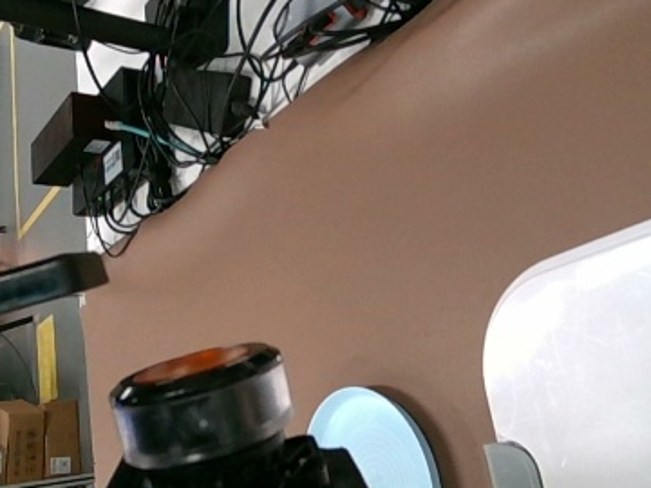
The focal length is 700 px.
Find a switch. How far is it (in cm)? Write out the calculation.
Pixel: (203, 409)
Edge pixels: (118, 427), (288, 386)
Size in pixels = √((288 - 118)² + (427 - 386)²) = 175 px
True size ≈ 3.4 cm
Depth = focal length · true size / size in pixels = 700 · 3.4 / 175 = 13.6 cm
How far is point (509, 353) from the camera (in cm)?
37.2
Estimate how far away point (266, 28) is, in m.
0.868
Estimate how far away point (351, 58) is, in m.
0.723
